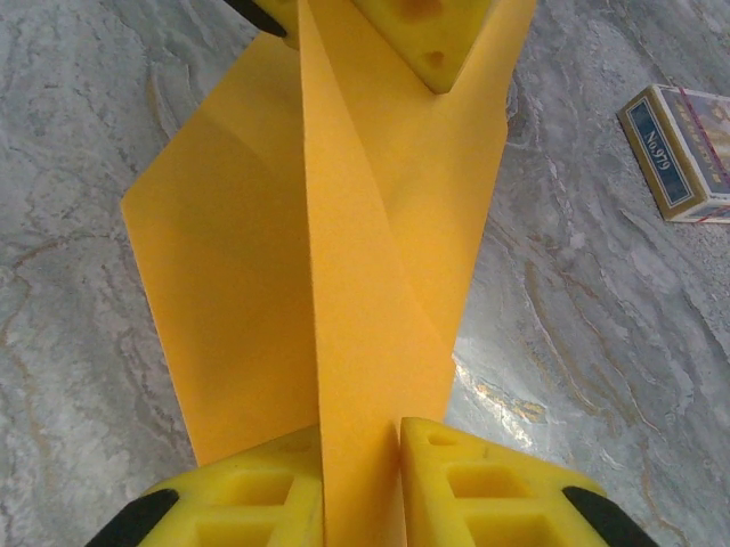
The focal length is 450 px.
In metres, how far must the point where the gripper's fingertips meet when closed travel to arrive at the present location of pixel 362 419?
0.020

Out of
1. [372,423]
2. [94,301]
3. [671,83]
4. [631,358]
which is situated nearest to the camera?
[372,423]

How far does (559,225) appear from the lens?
16.6 cm

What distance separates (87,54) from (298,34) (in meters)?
0.082

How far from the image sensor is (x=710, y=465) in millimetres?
146

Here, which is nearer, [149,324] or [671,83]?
[149,324]

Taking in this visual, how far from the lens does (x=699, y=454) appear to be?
14.6cm

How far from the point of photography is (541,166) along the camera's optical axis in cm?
17.5

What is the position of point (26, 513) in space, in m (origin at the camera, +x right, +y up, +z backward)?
(-0.066, -0.046, -0.085)

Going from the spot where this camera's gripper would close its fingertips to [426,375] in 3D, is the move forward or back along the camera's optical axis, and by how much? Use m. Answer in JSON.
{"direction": "forward", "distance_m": 0.017}

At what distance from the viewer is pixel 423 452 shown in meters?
0.075

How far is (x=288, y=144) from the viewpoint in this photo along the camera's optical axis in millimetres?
132

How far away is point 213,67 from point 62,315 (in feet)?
0.288

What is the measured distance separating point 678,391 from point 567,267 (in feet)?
0.188

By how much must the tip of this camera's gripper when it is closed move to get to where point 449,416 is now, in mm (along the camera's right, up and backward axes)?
(22, -4, -29)

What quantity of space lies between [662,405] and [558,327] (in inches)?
1.78

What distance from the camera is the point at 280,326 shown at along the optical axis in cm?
11.2

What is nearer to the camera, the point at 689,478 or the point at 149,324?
the point at 149,324

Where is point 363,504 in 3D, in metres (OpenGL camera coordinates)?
(-0.001, -0.038, -0.074)

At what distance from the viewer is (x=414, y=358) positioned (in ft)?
0.345

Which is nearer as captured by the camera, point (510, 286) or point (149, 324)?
point (149, 324)

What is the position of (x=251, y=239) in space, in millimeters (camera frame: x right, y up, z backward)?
(-31, 9, -119)

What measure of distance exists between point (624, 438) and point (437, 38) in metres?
0.131

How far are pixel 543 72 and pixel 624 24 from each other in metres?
0.091

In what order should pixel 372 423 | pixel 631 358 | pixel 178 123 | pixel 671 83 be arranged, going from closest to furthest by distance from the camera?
pixel 372 423
pixel 178 123
pixel 631 358
pixel 671 83

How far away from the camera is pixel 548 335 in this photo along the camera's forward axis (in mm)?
144

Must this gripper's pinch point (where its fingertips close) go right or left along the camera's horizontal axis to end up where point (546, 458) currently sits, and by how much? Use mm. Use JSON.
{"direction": "right", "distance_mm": 51}
